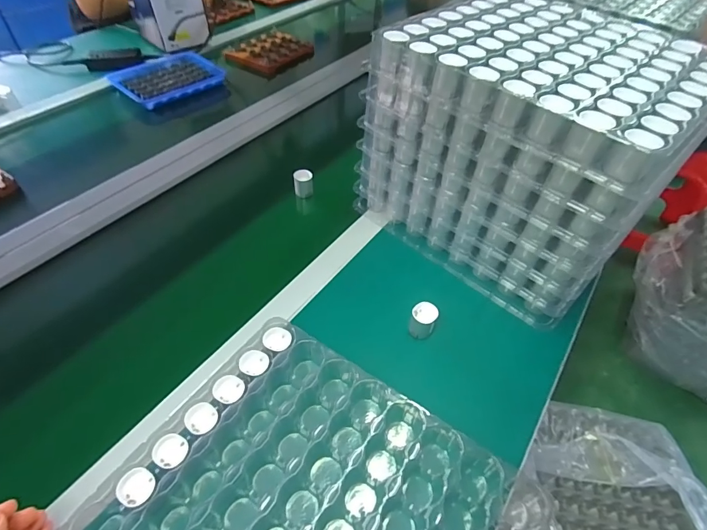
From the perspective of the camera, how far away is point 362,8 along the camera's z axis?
1776 millimetres

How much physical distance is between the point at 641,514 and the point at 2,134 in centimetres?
145.4

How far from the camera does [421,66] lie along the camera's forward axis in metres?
0.45

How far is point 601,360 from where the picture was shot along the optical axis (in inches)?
52.76

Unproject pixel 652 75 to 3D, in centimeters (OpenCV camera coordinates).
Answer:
(31.9, -20.2, 43.3)

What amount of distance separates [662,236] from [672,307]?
10.10 inches

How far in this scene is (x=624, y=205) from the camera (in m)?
0.38

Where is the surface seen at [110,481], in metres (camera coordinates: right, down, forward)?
(-0.206, 0.183, 0.346)

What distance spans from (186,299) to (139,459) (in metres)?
0.30

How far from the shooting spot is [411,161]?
21.03 inches

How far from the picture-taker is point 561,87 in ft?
1.32

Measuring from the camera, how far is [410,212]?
0.59 m

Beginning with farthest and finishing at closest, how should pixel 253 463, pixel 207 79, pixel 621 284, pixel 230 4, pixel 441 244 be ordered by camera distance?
pixel 621 284 > pixel 230 4 > pixel 207 79 > pixel 441 244 > pixel 253 463

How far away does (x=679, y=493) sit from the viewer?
2.448ft

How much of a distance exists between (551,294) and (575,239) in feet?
0.30

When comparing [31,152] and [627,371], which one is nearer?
[31,152]

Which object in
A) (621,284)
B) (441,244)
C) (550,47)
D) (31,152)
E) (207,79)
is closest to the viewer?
(550,47)

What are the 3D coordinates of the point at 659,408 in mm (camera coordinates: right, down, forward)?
(992, 464, 1309)

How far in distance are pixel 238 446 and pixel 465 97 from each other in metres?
0.43

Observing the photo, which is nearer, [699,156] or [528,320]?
[528,320]

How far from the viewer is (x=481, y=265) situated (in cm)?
53.9

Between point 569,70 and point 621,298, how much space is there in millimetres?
1328

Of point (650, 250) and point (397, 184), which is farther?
point (650, 250)
